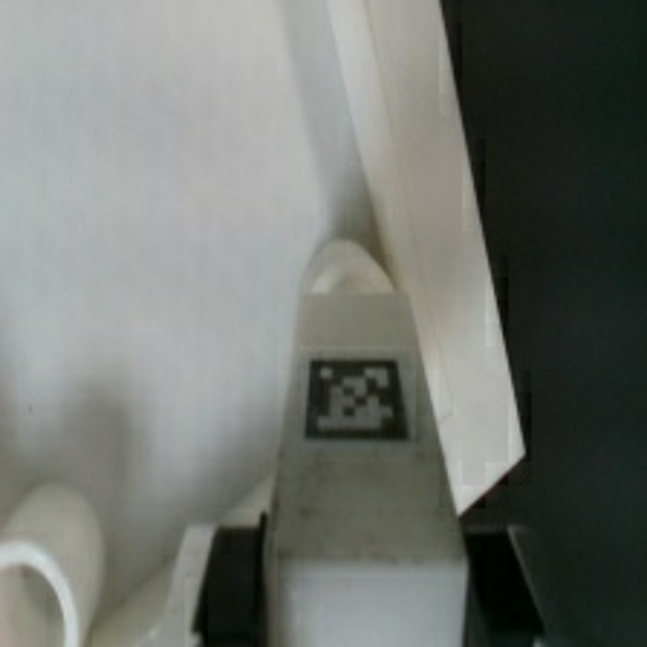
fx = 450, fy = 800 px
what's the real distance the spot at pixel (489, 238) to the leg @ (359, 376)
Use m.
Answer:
around 0.103 m
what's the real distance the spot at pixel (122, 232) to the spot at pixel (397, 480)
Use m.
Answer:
around 0.119 m
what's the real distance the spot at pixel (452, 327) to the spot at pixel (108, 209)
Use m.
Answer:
around 0.118 m
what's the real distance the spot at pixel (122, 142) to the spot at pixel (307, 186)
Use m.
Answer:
around 0.063 m
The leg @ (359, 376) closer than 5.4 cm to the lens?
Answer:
no
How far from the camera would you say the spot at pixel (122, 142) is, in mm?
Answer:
around 154 mm
